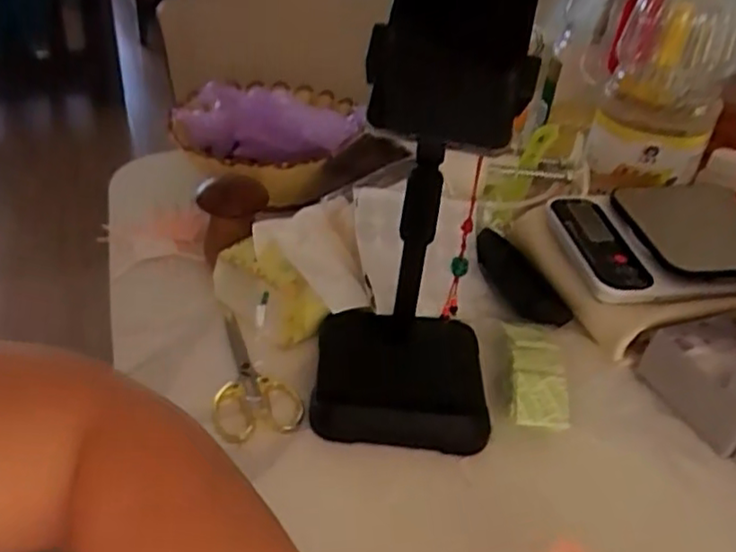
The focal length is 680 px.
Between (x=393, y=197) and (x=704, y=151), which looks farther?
(x=704, y=151)

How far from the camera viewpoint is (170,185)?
0.700 m

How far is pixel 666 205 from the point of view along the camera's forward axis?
0.692 metres

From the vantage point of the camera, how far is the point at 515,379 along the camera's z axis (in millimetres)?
483

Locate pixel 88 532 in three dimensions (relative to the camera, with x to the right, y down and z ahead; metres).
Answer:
(-0.114, 0.105, 0.267)

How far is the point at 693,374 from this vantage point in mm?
496

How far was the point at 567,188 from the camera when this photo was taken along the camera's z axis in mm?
643

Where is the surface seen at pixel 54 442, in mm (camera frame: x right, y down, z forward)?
(-129, 69, 268)

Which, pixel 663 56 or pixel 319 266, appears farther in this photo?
pixel 663 56

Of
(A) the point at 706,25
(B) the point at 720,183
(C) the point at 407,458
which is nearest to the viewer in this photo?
(C) the point at 407,458

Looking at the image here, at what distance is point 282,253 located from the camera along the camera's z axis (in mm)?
510

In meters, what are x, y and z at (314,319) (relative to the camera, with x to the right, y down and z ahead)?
(-0.043, 0.034, 0.529)

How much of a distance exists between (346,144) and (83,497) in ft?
1.417

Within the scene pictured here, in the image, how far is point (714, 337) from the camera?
19.97 inches

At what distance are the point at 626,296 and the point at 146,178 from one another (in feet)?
1.583

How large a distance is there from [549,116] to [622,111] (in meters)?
0.109

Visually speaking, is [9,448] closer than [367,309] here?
Yes

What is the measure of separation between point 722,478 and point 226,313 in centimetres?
37.3

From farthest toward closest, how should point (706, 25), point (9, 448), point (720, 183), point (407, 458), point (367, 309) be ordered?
1. point (720, 183)
2. point (706, 25)
3. point (367, 309)
4. point (407, 458)
5. point (9, 448)

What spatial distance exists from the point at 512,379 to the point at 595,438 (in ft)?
0.210

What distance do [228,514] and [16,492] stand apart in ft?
0.281

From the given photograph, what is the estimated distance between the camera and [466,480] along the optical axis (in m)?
0.461

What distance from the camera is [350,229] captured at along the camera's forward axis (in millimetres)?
550
